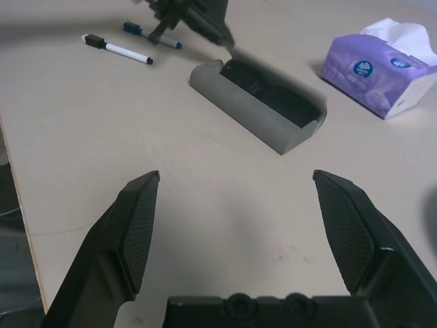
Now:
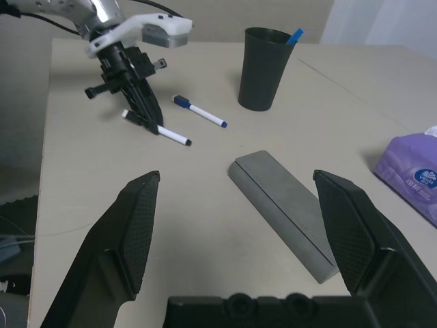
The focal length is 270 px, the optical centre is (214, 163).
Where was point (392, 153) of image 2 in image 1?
[334, 53]
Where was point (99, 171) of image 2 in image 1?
[60, 91]
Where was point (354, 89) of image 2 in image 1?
[299, 13]
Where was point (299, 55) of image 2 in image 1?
out of view
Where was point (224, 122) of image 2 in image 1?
[179, 43]
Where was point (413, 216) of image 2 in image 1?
[354, 105]
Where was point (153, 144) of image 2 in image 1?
[112, 65]
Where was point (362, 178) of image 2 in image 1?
[311, 81]
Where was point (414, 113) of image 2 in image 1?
[352, 31]
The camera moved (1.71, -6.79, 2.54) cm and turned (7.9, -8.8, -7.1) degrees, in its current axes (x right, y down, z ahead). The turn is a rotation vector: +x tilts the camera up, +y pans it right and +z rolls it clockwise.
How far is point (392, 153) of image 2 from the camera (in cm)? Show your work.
Match in image 1: (334, 53)
Lens distortion: small
Without the rotation = (334, 53) rotated by (-7.9, 8.8, 7.1) degrees = (392, 105)
Parallax in y = 105 − 153 = -48 px
Pixels from centre = 105 − 163 = -58 px
Depth = (focal length × move down − pixels from centre × move ahead) / parallax = (270 × (-6.79) − (-58) × 2.54) / (-48) = (-1833.3 − (-147.32)) / (-48) = -1685.98 / (-48) = 35.1 cm
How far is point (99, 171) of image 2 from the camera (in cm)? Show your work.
Match in image 1: (60, 91)
Lens distortion: small
Without the rotation = (60, 91) rotated by (-7.9, 8.8, 7.1) degrees = (121, 119)
Parallax in y = 119 − 171 = -52 px
Pixels from centre = 119 − 163 = -44 px
Depth = (focal length × move down − pixels from centre × move ahead) / parallax = (270 × (-6.79) − (-44) × 2.54) / (-52) = (-1833.3 − (-111.76)) / (-52) = -1721.54 / (-52) = 33.1 cm
